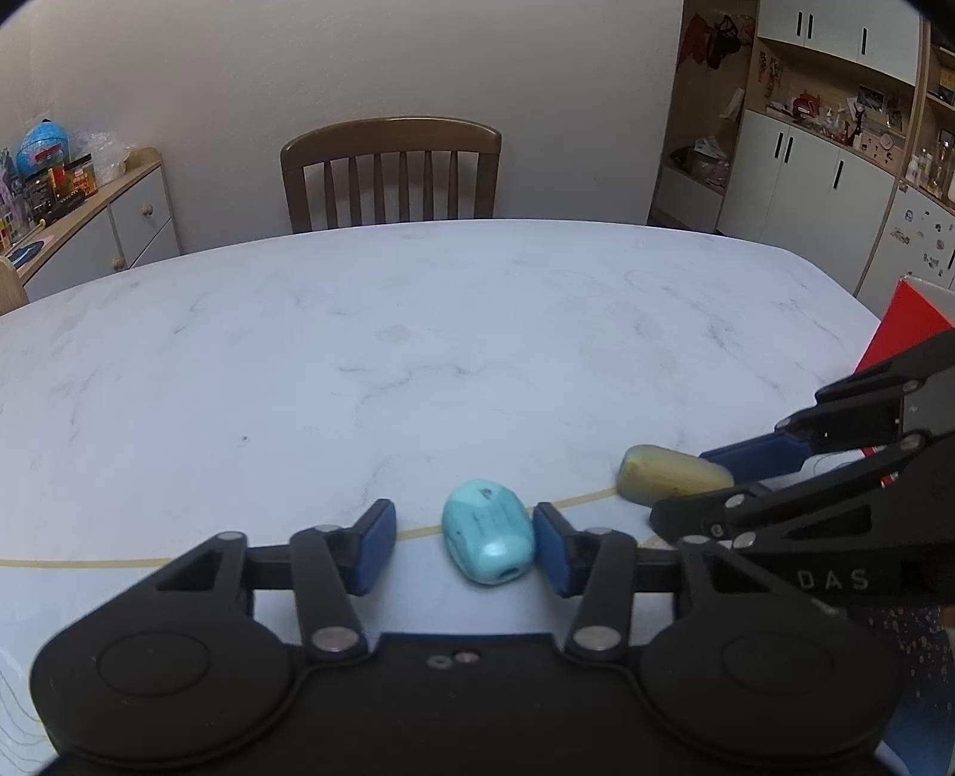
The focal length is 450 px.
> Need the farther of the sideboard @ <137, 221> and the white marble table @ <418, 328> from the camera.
sideboard
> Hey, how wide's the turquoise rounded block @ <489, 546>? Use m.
0.032
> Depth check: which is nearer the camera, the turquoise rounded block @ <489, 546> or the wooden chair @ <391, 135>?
turquoise rounded block
